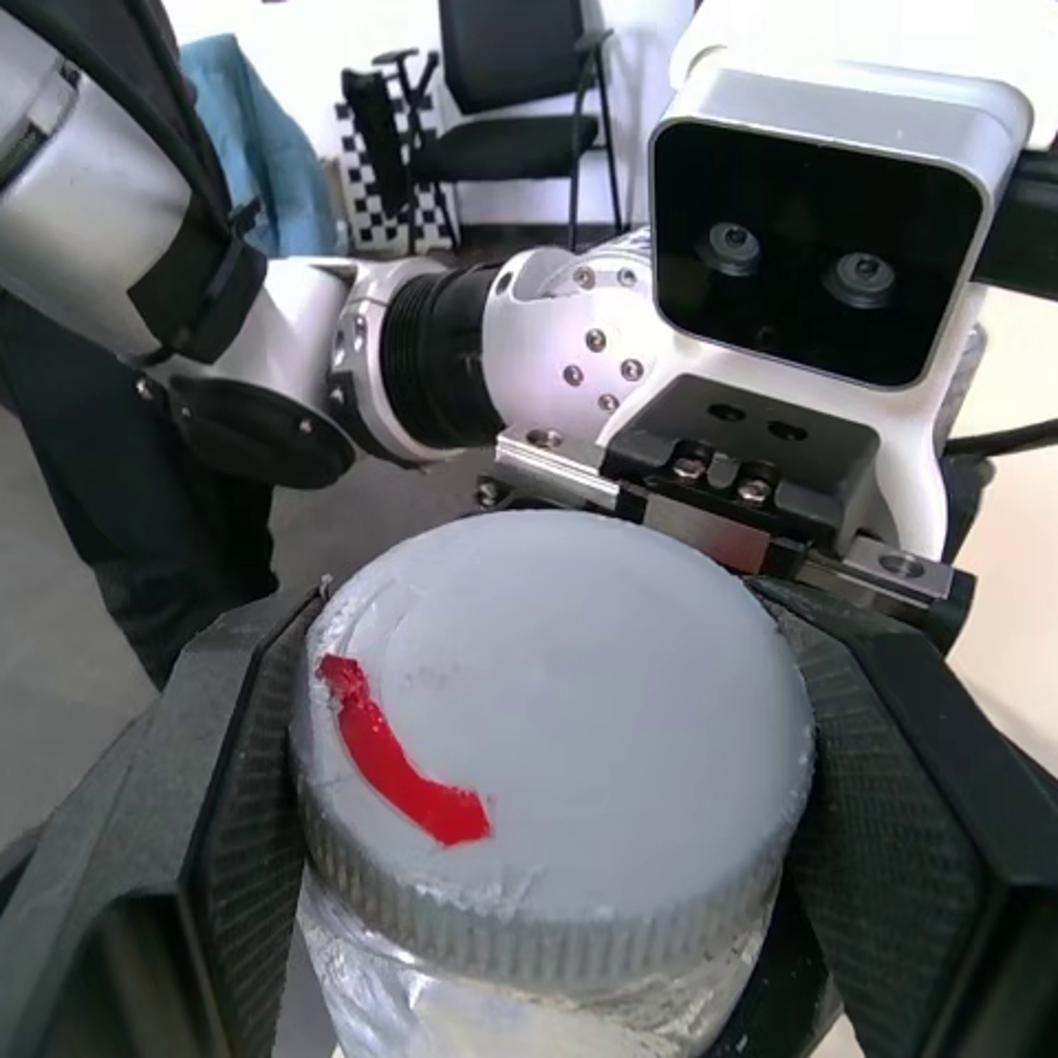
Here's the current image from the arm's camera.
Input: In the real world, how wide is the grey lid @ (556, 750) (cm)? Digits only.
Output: 4.5
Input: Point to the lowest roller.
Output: Lowest roller not visible.
